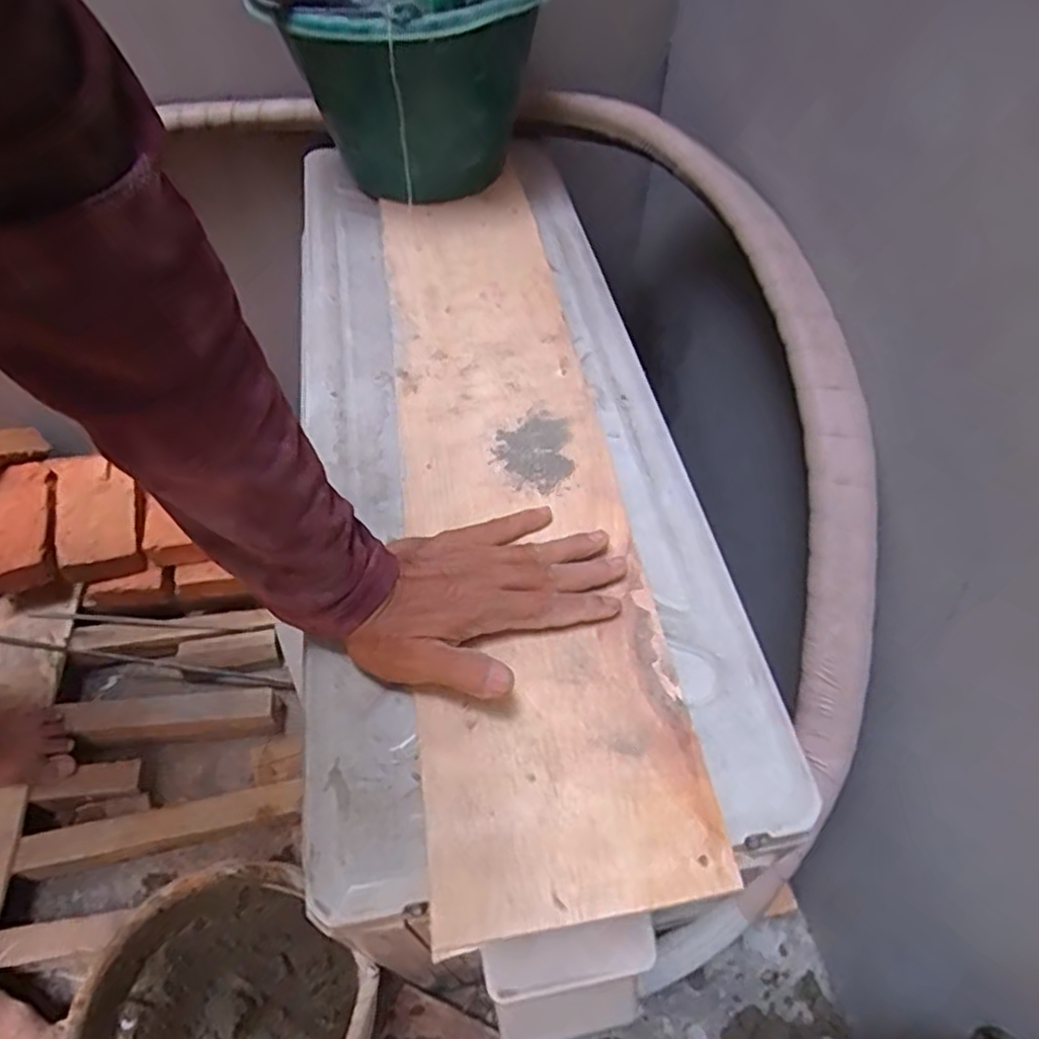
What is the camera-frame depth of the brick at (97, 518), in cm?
99.8
